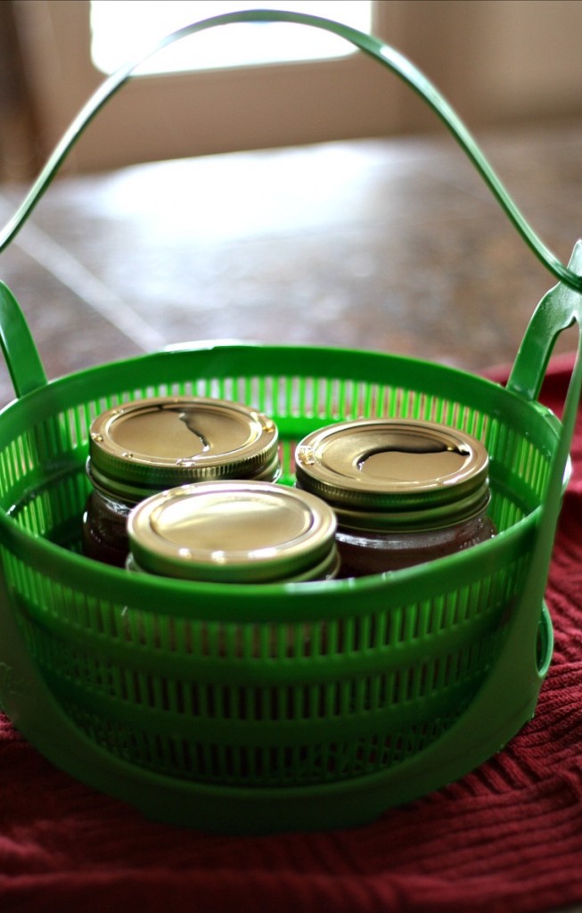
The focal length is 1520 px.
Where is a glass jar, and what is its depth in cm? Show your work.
Pixel: (233, 533)
Opposite edges: (127, 531), (334, 537)
Apparent size = √((334 − 127)² + (537 − 531)²) = 207 px
Actual size ≈ 7.1 cm
Depth = focal length × actual size ÷ apparent size = 1520 × 7.1 ÷ 207 = 52.1 cm
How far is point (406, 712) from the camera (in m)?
0.519
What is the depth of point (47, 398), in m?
0.638
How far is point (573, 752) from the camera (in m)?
0.554
